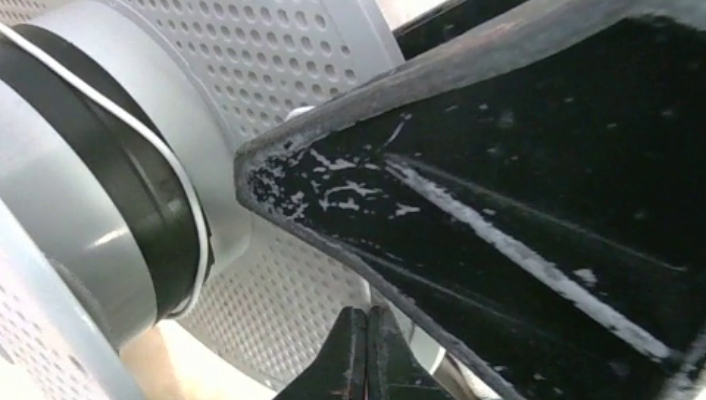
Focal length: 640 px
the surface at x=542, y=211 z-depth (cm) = 8.7
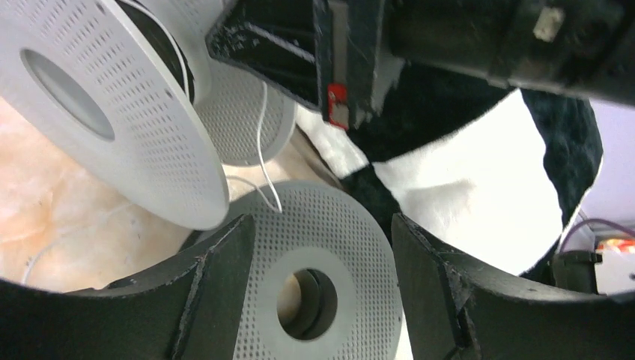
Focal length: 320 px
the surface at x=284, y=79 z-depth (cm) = 15.0
